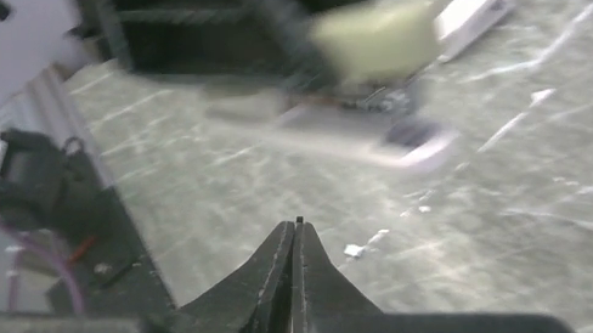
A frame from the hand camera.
Question: How much lateral travel brings the tool tip in line with the blurred stapler near (370, 43), in millimetres? Use a full sentence.
Answer: To line the gripper up with the blurred stapler near (370, 43), it needs to move 22 millimeters right.

Question: how much further forward from the gripper tips to the blurred stapler near (370, 43)
Answer in millimetres. Use a full sentence.
Answer: Depth-wise, along the approach, the blurred stapler near (370, 43) lies in front of the fingers by 37 millimeters.

